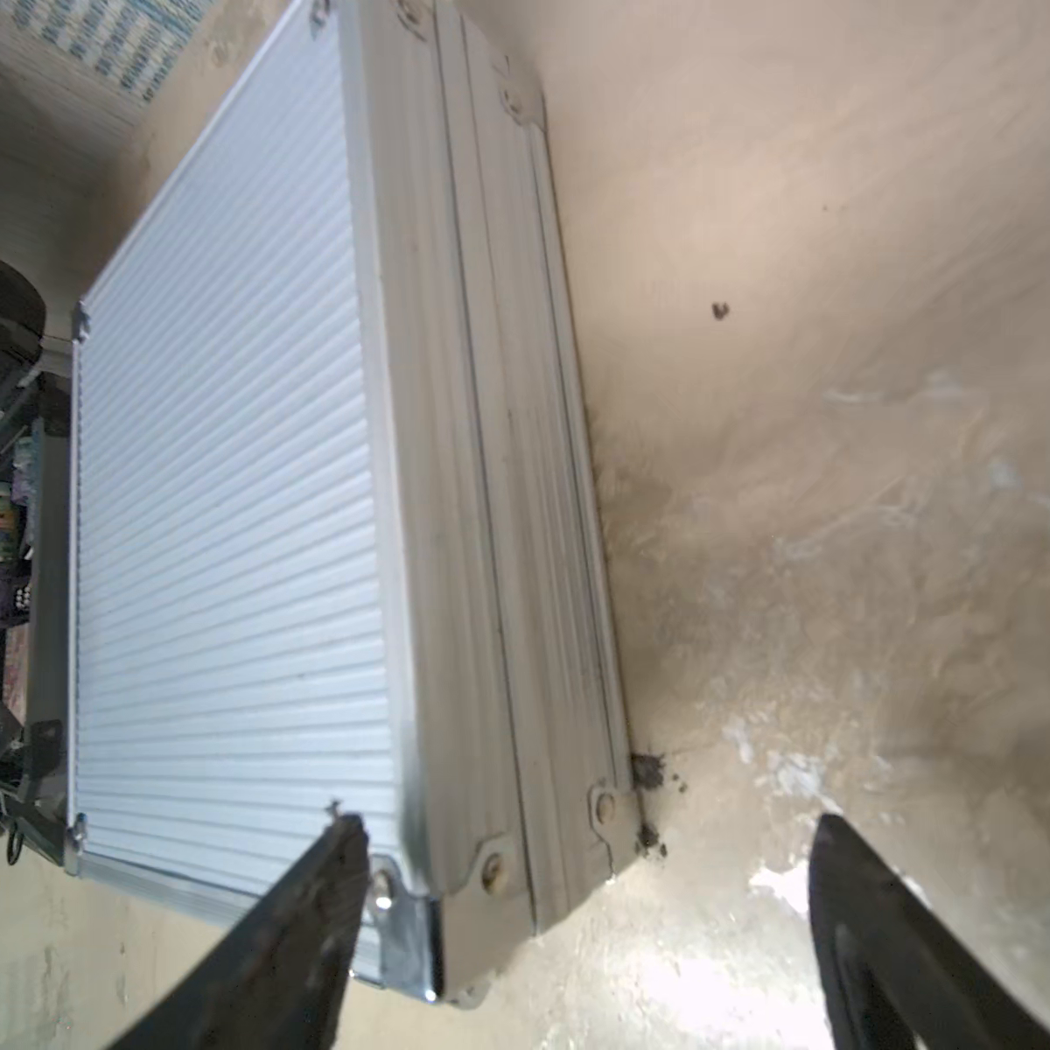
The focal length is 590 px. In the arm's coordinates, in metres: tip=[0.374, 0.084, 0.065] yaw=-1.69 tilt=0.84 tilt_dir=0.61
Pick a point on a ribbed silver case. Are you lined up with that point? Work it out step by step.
Ribbed silver case: pixel (344, 640)
Spot straight below the gripper: (724, 783)
Error right in the picture ≈ -0.058 m
Error up in the picture ≈ 0.030 m
Picture right, in the arm's axes = (cos(yaw), sin(yaw)) = (cos(-1.69), sin(-1.69)) = (-0.119, -0.993)
Picture up, in the arm's axes = (-sin(yaw), cos(yaw)) = (0.993, -0.119)
Move = error right * picture right + error up * picture up = -0.058 * (-0.119, -0.993) + 0.030 * (0.993, -0.119) = (0.037, 0.054) m
New position = tip + move = (0.374, 0.084) + (0.037, 0.054) = (0.411, 0.138) m
Length of the move = sqrt(0.037^2 + 0.054^2) = 0.065 m
Lined up (within 0.02 m)? 0.065 >= 0.02, so no
